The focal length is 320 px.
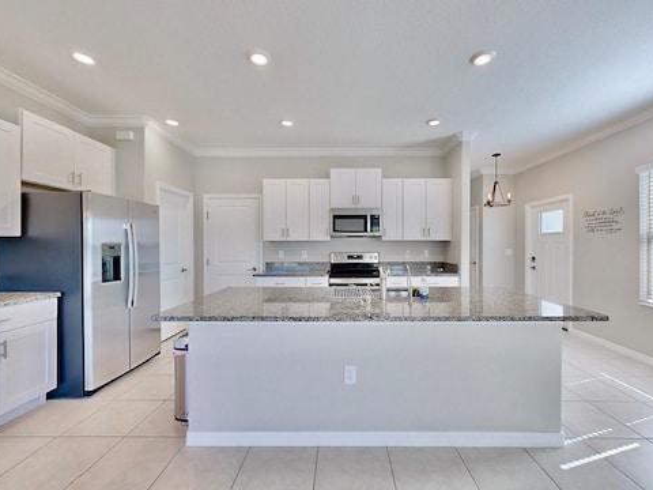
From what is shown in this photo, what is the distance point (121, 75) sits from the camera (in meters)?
2.79

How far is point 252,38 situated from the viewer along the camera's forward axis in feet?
7.34

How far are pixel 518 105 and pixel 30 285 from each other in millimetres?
4708

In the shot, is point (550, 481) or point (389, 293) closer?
point (550, 481)

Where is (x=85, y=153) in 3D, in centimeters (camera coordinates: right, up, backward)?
(-239, 92, -334)

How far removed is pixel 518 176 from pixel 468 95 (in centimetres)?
353

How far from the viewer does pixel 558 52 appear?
7.42 feet

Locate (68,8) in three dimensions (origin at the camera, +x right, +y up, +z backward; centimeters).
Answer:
(-154, 142, -202)

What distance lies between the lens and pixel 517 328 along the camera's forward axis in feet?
6.46

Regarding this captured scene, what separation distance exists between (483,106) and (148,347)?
13.9 ft

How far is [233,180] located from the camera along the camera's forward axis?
4.93 m

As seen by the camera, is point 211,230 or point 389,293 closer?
point 389,293

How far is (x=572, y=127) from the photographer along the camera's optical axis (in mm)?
3691

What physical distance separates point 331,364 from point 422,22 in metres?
2.25

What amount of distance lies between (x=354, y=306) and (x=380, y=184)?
2807mm

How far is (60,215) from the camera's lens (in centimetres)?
275

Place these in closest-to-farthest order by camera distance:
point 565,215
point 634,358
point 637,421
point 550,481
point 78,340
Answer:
point 550,481, point 637,421, point 78,340, point 634,358, point 565,215

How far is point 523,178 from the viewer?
5.60 metres

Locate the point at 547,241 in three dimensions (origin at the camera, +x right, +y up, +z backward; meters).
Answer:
(3.54, 0.05, -4.96)

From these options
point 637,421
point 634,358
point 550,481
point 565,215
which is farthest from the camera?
point 565,215

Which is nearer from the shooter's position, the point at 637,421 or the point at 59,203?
the point at 637,421

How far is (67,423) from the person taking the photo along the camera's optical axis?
7.83 ft

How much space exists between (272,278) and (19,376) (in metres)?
2.49
